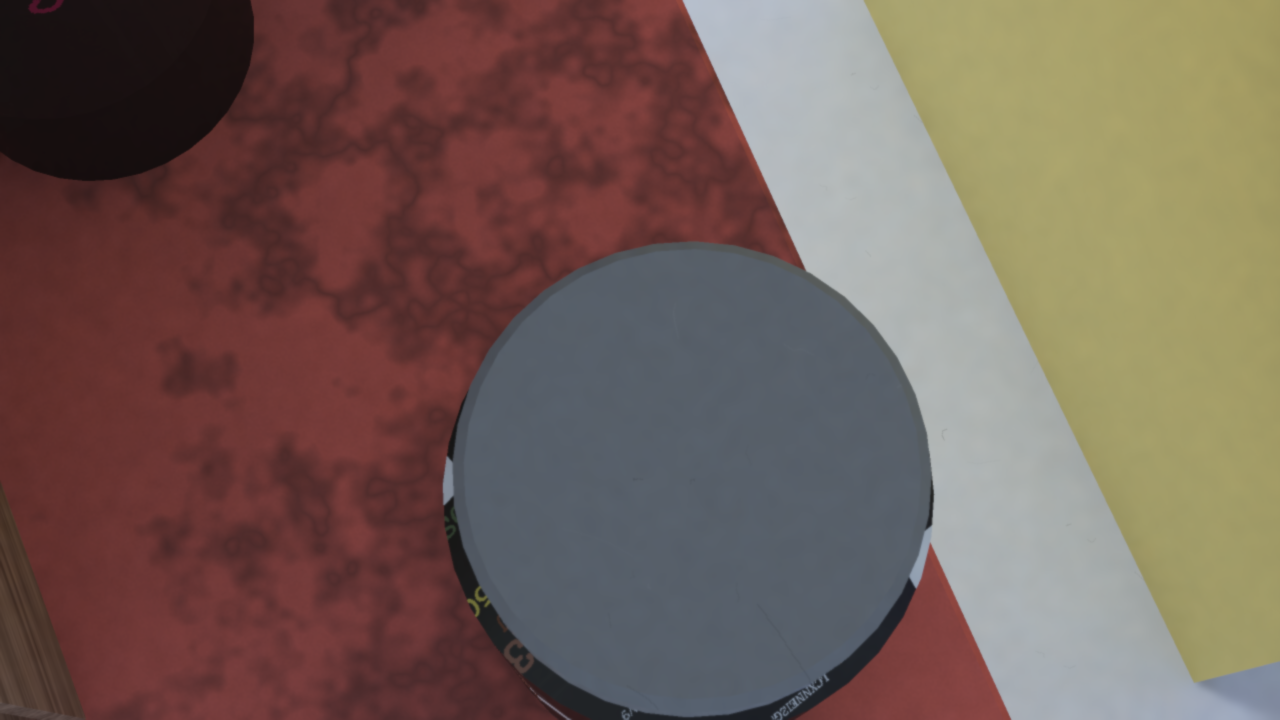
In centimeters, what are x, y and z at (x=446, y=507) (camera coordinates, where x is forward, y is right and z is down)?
(30.6, -3.3, 2.5)

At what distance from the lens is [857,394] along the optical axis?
0.29m

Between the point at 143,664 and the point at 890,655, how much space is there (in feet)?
0.56

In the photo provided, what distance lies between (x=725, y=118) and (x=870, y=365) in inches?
6.50

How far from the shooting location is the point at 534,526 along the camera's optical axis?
28.5cm

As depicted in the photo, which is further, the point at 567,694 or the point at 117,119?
the point at 117,119

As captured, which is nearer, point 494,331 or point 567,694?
point 567,694

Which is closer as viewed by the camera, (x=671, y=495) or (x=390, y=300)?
(x=671, y=495)

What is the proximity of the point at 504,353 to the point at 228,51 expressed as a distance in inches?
6.81

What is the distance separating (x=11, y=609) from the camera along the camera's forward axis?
386mm

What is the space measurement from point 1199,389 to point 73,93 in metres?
0.81

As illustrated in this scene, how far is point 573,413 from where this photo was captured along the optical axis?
29.0 cm

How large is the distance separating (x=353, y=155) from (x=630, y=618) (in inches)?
7.74

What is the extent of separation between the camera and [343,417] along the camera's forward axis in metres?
0.43

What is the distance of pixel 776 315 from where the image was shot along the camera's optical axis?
29.4 cm

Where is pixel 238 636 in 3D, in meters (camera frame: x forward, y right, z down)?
(0.413, -0.092, 0.063)

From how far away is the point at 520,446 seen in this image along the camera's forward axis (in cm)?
28.8

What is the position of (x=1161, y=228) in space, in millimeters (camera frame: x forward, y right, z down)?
(1020, 295, -74)

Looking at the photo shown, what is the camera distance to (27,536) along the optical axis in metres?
0.42

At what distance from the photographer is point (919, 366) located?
132.2 cm
